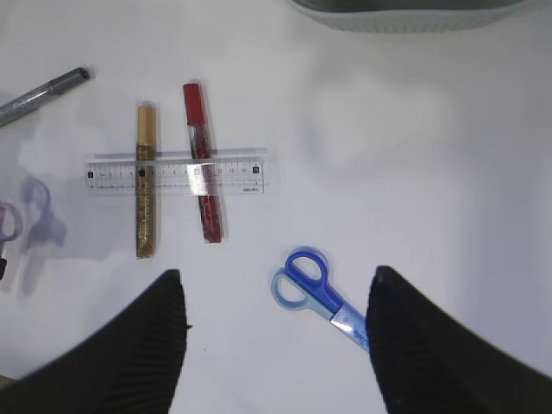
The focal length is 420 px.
Q: lateral offset of the gold glue tube @ (145, 185) from the end effector's fingertips. Tell me briefly. Looks like 10.5 centimetres to the left.
If you want to line up with the green basket @ (405, 15), is it a left or a right move? Tell me briefly. Right, as far as I can tell.
Is the red glue tube @ (210, 218) or the silver pen @ (43, 96) nearer my end effector? Answer in a sentence. The answer is the red glue tube.
How far does the hand have to reach forward to get level with the green basket @ (405, 15)? Tell me briefly. 12.6 centimetres from the fingertips.
how far up or down should you move the gripper, in its own frame, to line up on the green basket @ (405, 15)? Tell me briefly. Target offset 6.5 centimetres up.
By how much should the gripper move forward to bring its tips level with the gold glue tube @ (145, 185)? Tell me briefly. Approx. 23.3 centimetres.
